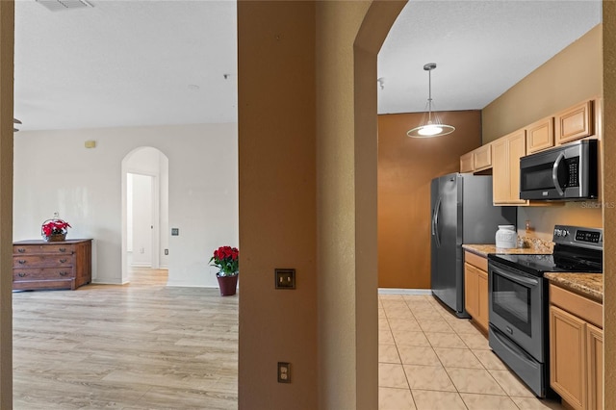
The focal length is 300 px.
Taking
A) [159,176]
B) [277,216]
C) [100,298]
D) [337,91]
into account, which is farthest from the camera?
[159,176]

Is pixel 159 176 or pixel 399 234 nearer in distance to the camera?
pixel 399 234

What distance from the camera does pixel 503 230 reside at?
3389 millimetres

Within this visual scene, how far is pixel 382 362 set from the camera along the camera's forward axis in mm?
2736

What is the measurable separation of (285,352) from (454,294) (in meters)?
2.95

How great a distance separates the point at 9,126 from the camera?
0.76 meters

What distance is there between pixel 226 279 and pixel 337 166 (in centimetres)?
394

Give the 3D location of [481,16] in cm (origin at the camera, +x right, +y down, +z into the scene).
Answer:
(136, -147, 238)

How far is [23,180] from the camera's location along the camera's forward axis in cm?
572

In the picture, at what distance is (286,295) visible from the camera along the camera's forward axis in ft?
5.42

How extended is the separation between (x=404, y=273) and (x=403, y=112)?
2508 millimetres

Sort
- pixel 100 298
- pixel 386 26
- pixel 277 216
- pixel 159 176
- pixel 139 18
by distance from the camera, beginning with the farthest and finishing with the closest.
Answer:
pixel 159 176 → pixel 100 298 → pixel 139 18 → pixel 277 216 → pixel 386 26

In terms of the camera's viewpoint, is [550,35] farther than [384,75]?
No

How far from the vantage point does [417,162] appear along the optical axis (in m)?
4.74

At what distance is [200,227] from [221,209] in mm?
503

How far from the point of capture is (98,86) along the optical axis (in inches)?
145

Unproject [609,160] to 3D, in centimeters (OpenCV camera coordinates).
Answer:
(38, -6, 39)

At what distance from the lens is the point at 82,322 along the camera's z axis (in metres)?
3.68

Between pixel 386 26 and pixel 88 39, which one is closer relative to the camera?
pixel 386 26

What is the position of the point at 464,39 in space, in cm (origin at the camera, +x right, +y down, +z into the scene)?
(139, -147, 270)

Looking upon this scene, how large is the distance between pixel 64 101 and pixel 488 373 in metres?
5.86

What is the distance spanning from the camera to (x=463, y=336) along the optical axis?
3258 millimetres

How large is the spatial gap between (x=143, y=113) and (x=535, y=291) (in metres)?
5.31
